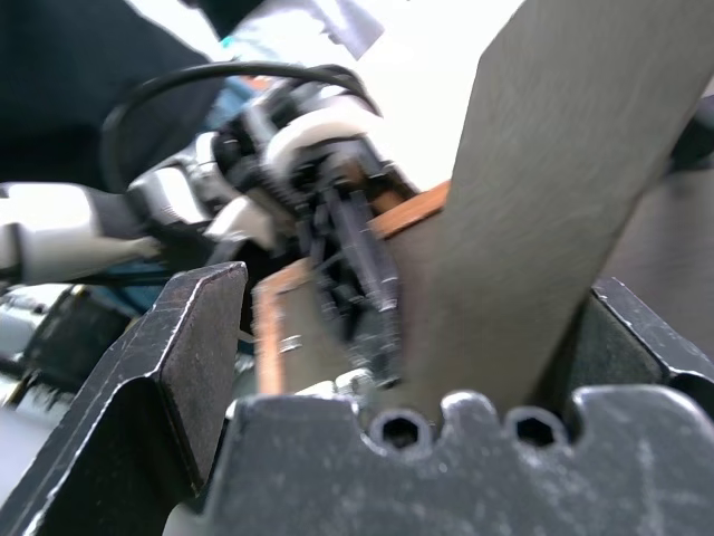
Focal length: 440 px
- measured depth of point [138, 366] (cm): 6
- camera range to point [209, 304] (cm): 8
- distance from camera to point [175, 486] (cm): 7
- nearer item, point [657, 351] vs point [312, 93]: point [657, 351]
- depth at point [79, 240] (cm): 30
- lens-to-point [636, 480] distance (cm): 4
